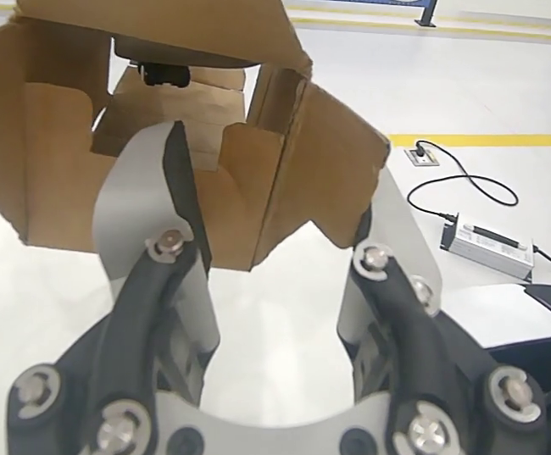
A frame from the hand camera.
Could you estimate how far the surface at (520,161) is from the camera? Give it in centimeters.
~177.6 cm.
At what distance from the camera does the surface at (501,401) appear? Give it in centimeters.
~6.7 cm.
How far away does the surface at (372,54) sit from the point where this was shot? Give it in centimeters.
~250.5 cm.
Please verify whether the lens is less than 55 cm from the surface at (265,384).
Yes.
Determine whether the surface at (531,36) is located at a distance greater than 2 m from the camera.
Yes.
